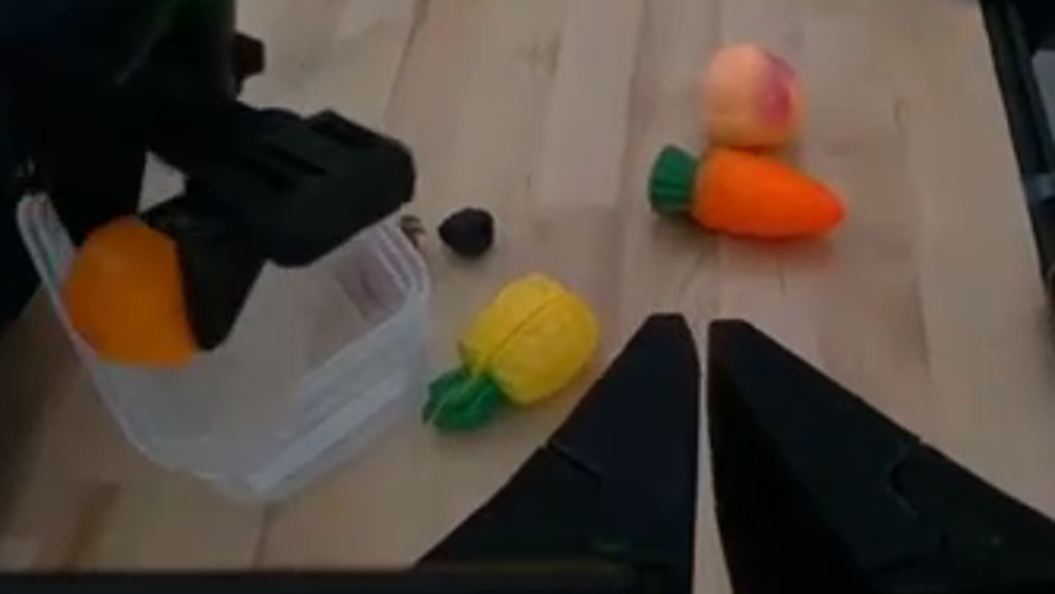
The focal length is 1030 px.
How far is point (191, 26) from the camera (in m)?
0.311
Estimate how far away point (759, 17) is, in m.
0.611
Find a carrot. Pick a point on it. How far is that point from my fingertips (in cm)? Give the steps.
Where the fingertips would meet: pixel (705, 377), depth: about 11.0 cm
Carrot: pixel (740, 191), depth: about 48.1 cm
Forward = object depth - fingertip depth = 48.1 - 11.0 = 37.1 cm
Right of the fingertips: about 5.1 cm
Down from the fingertips: about -2.2 cm
Total distance = sqrt(forward^2 + right^2 + down^2) = sqrt(37.1^2 + 5.1^2 + (-2.2)^2) = 37.5 cm
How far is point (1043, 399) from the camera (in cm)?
43.7
